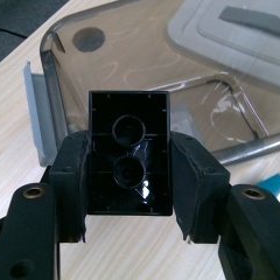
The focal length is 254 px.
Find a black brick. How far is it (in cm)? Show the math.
Position in the image: (128, 153)
Edge pixels: (126, 91), (126, 215)
Apparent size = 215 - 91 = 124 px
Physical size ≈ 4.8 cm
Distance from the camera = focal length * physical size / apparent size = 254 * 4.8 / 124 = 9.8 cm
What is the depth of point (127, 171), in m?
0.10
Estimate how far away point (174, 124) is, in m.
0.31
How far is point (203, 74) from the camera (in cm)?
33.3
